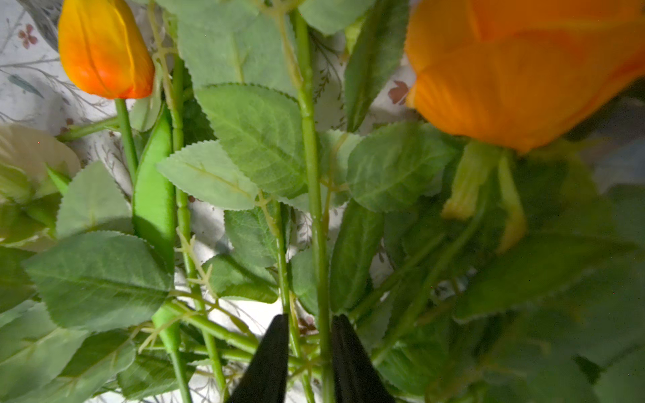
Q1. the depth at the orange bud at (104, 48)? (Unit: inches) Number only.
A1. 3.9

Q2. the depth at the spot at (221, 36)? (Unit: inches) Number only.
A2. 3.1

Q3. the depth at the spot at (437, 349)? (Unit: inches) Number only.
A3. 4.3

Q4. the depth at the spot at (281, 223)? (Unit: inches) Number only.
A4. 4.7

Q5. the depth at the spot at (235, 117)? (Unit: inches) Number only.
A5. 3.2

Q6. the depth at the spot at (93, 24)? (Unit: inches) Number only.
A6. 3.8

Q7. How far away from the viewer does the spot at (257, 268) sit? (Unit: inches) Number only.
A7. 5.1

